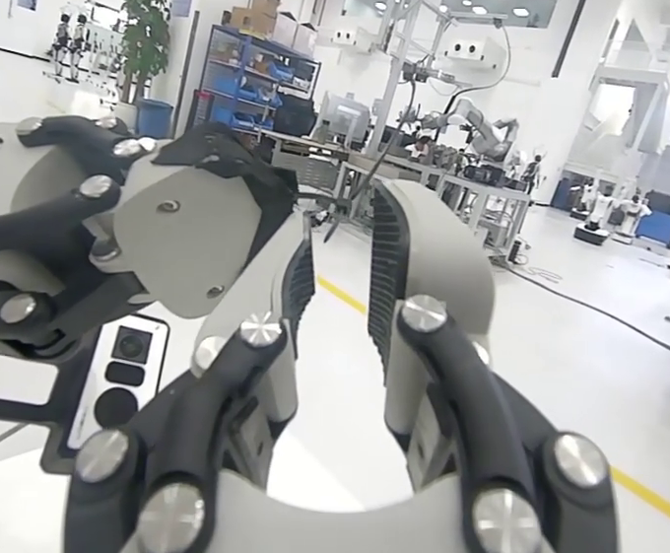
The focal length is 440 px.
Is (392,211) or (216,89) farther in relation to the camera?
(216,89)

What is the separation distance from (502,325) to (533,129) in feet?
13.847

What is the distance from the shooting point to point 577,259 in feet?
17.715

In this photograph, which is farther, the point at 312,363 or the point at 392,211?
the point at 312,363

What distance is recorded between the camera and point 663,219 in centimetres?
604.9

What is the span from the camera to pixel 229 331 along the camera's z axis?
87 millimetres

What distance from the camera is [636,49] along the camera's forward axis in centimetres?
575.8

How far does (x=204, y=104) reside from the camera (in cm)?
494.0

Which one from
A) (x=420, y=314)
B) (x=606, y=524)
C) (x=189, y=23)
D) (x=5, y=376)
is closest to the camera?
(x=606, y=524)

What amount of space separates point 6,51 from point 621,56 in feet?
28.430

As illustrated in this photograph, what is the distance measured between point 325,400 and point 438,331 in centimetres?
181.5

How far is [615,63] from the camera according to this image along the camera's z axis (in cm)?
581.8

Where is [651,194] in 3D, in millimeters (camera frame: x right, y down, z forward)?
(4552, -1207, 6081)

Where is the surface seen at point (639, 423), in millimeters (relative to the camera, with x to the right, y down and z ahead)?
(1542, 714, 2320)

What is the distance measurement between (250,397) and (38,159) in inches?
4.30

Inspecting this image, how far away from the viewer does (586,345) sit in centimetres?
312.1

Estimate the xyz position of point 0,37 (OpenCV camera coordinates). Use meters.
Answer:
(-4.643, -3.334, 5.731)

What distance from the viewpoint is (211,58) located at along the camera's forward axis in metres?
4.720

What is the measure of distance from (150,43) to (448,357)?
19.661 ft

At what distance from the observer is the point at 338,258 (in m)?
3.462

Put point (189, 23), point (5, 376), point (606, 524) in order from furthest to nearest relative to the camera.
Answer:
1. point (189, 23)
2. point (5, 376)
3. point (606, 524)
